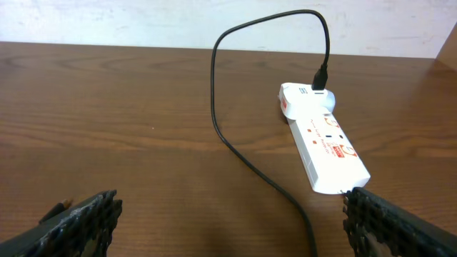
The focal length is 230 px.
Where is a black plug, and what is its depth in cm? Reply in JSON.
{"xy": [319, 81], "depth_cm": 30.7}
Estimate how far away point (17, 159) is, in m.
0.279
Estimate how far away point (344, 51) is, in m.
0.573
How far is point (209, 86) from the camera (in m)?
0.420
